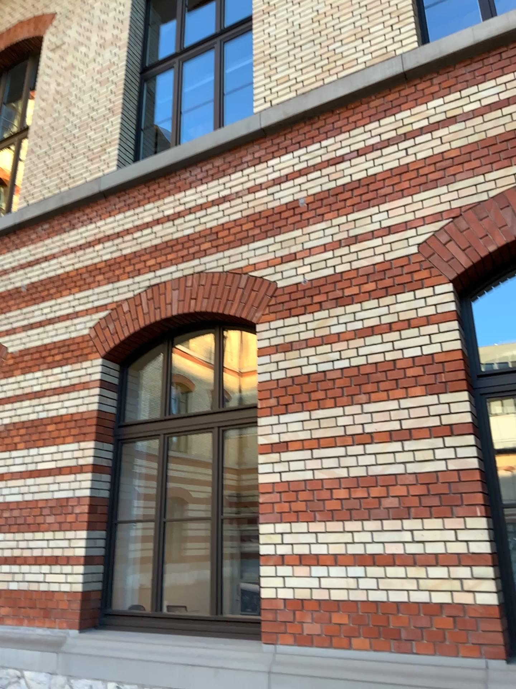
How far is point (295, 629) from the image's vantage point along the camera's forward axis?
12.5ft

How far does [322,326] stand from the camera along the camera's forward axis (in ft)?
14.4

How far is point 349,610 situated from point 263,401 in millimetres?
1575

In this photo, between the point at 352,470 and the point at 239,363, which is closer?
the point at 352,470

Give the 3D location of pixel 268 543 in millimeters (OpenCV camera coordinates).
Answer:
(84, 1462, 4051)

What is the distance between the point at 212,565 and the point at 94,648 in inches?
41.9

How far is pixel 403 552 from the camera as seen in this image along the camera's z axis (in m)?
3.62

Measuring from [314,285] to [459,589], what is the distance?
2343mm

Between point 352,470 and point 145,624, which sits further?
point 145,624

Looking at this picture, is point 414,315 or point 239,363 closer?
point 414,315

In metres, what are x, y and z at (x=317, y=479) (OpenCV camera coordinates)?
(0.43, 1.00, 4.04)

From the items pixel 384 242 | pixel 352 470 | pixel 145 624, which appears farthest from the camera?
pixel 145 624

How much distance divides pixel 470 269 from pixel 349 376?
3.72 ft

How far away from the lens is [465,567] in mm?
3412

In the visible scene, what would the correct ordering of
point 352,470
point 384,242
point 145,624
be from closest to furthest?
point 352,470
point 384,242
point 145,624

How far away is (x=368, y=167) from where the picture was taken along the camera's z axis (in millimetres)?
4648

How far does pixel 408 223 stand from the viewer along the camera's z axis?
4297 mm

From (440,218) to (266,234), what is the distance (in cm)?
147

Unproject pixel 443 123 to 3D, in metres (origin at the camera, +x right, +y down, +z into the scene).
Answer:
(1.44, -1.64, 4.40)

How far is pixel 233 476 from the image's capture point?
15.5 feet

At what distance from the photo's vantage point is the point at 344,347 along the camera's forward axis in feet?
13.9

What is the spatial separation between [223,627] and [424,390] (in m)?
2.35

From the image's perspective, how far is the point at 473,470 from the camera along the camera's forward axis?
11.6 feet
